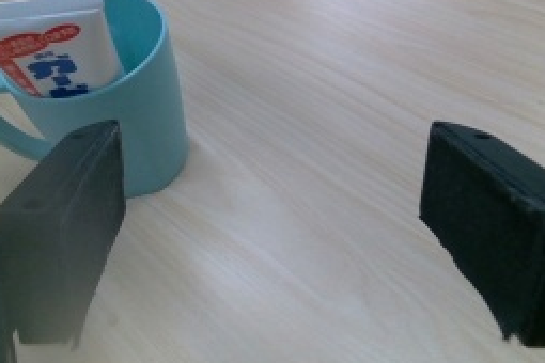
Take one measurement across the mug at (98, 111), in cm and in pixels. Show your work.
Real span: about 10.1 cm
Endpoints: (28, 157), (175, 62)
Span in pixels = sqrt((175 - 28)^2 + (157 - 62)^2) = 175 px
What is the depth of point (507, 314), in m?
0.074
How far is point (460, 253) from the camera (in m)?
0.087
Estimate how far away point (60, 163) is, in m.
0.081
